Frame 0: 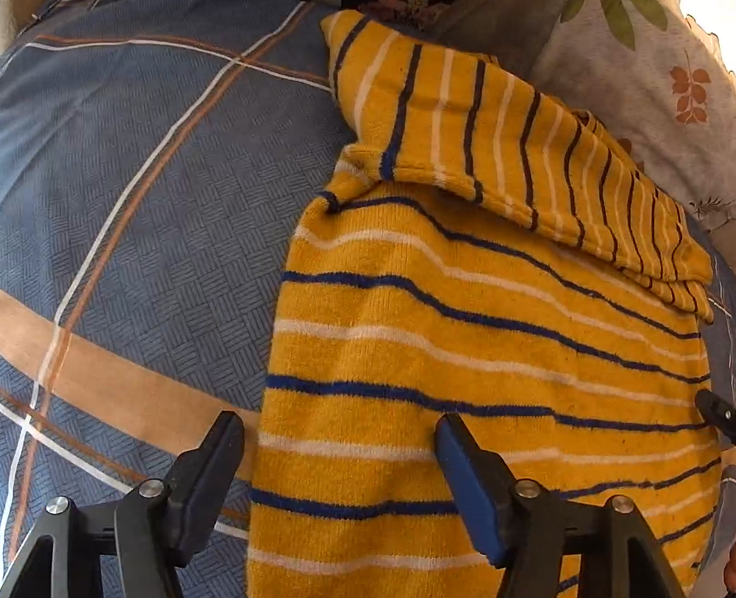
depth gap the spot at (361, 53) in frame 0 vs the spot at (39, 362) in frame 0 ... 0.077 meters
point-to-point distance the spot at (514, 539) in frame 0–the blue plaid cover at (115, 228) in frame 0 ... 0.182 meters
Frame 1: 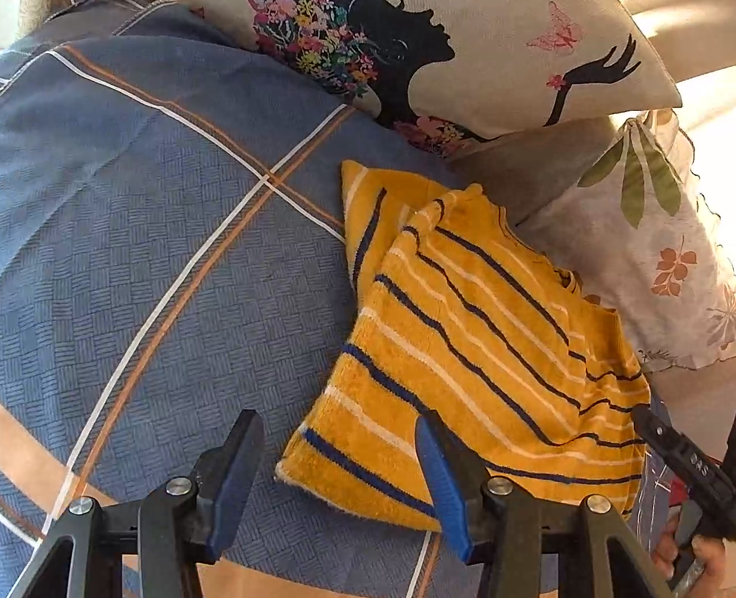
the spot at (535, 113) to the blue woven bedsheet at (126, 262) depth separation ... 0.090 meters
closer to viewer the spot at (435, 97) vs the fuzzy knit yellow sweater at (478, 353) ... The fuzzy knit yellow sweater at (478, 353)
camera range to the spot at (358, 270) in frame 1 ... 0.194 meters
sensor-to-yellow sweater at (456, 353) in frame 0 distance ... 0.140 meters
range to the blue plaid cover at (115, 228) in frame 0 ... 0.125 meters
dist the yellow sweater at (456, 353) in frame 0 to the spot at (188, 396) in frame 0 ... 0.106 meters
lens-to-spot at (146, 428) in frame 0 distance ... 0.101 meters
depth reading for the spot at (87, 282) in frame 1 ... 0.129 meters
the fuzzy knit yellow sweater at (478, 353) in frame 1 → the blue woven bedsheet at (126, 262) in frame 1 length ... 0.205 meters
